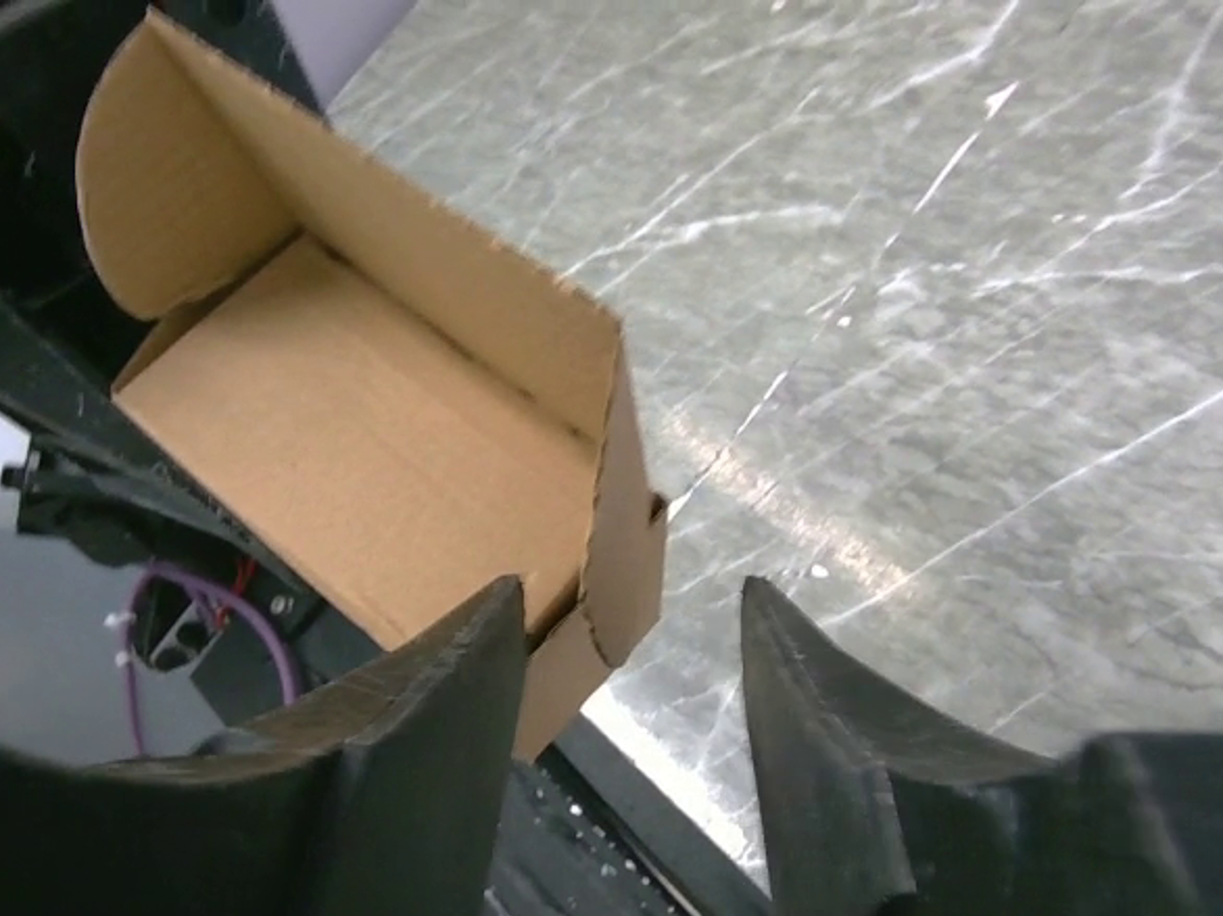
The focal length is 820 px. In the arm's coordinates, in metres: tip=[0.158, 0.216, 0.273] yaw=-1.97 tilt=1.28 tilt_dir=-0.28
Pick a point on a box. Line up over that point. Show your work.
Box: at (385, 387)
Spot straight below the gripper: (860, 740)
Error right in the picture ≈ -0.053 m
Error up in the picture ≈ 0.048 m
Picture right, in the arm's axes = (cos(yaw), sin(yaw)) = (cos(-1.97), sin(-1.97)) = (-0.389, -0.921)
Picture up, in the arm's axes = (-sin(yaw), cos(yaw)) = (0.921, -0.389)
Move = error right * picture right + error up * picture up = -0.053 * (-0.389, -0.921) + 0.048 * (0.921, -0.389) = (0.065, 0.030) m
Target = tip + move = (0.158, 0.216) + (0.065, 0.030) = (0.223, 0.246) m
Distance to move = sqrt(0.065^2 + 0.030^2) = 0.072 m
Already lined up (within 0.02 m)? 0.072 >= 0.02, so no
